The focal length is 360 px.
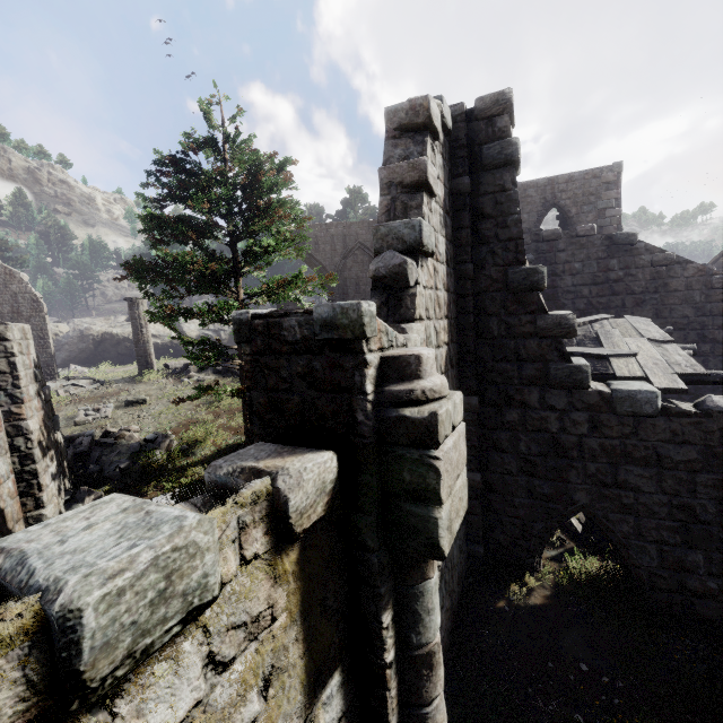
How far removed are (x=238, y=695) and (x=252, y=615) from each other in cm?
40

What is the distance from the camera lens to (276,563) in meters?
2.33

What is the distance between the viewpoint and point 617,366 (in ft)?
24.9

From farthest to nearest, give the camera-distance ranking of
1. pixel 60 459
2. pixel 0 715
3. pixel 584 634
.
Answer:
pixel 60 459 > pixel 584 634 > pixel 0 715

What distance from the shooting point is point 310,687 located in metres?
2.65

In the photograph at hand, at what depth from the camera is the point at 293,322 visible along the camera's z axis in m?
3.09

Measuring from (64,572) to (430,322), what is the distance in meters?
4.92

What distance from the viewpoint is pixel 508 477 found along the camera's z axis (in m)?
7.58

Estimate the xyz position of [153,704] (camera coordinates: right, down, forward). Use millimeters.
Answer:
(-934, 1536, 1619)

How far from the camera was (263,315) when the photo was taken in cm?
322

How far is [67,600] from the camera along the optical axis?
1.27 metres

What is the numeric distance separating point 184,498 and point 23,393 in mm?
5199

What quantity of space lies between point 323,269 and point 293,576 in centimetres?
2339

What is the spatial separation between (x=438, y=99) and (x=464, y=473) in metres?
6.10

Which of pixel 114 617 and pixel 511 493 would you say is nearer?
pixel 114 617

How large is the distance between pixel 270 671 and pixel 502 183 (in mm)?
7882

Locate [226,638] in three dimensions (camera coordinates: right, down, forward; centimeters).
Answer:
(-74, 152, 198)

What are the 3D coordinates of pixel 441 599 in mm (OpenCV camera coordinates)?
(1291, 3854, 5859)

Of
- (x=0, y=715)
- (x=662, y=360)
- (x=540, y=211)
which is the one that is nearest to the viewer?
(x=0, y=715)

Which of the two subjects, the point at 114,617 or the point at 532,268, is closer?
the point at 114,617

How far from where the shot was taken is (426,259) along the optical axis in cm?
539

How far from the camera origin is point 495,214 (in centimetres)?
710

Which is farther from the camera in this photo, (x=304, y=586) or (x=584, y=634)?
(x=584, y=634)
